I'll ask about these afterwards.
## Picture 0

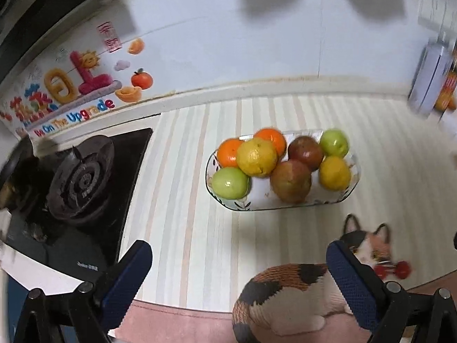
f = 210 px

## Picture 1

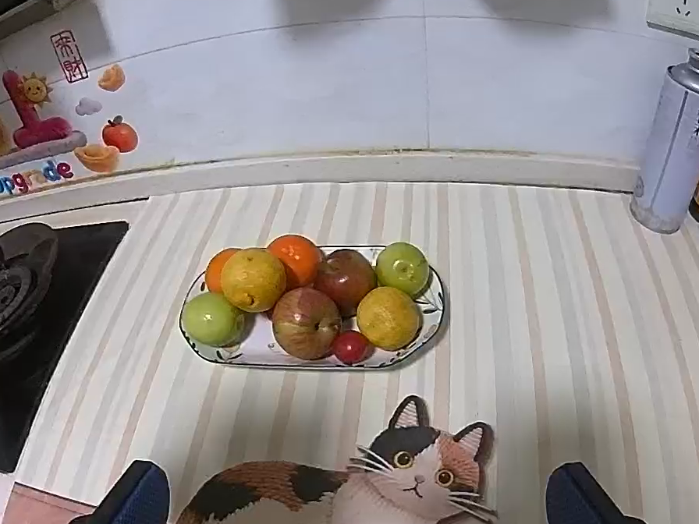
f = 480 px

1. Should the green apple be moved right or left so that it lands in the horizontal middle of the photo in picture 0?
Left.
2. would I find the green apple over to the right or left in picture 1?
Left.
